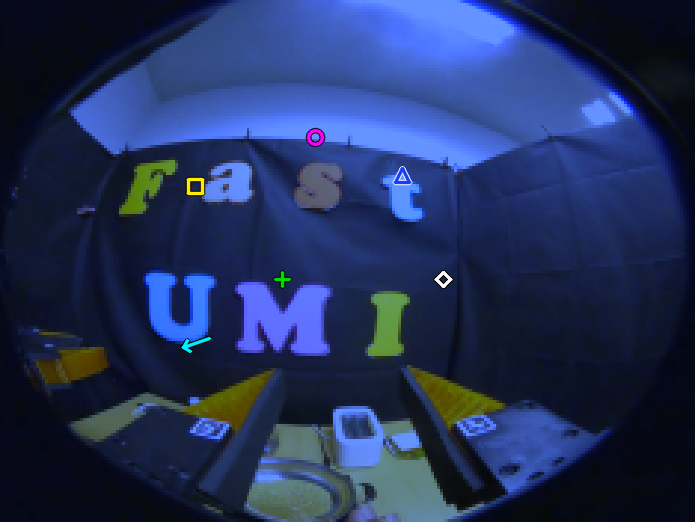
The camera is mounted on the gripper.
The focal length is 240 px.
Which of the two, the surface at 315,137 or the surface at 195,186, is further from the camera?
the surface at 315,137

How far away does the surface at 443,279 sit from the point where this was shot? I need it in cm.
102.2 cm

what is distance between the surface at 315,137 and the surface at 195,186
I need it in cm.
77.2 cm

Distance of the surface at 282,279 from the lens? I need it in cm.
86.4 cm

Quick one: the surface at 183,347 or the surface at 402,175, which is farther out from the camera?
the surface at 402,175

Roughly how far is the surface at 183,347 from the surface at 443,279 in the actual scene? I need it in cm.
119.8 cm

